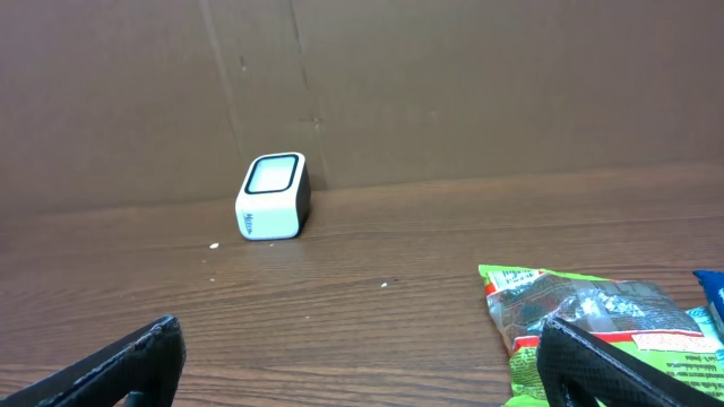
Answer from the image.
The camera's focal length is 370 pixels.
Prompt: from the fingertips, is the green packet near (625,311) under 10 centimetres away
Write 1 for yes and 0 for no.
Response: 0

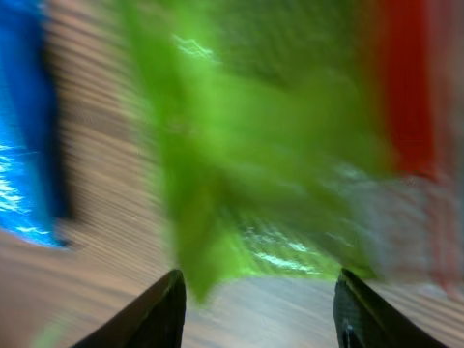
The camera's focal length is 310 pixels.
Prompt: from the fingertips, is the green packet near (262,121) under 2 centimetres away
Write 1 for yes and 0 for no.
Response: 0

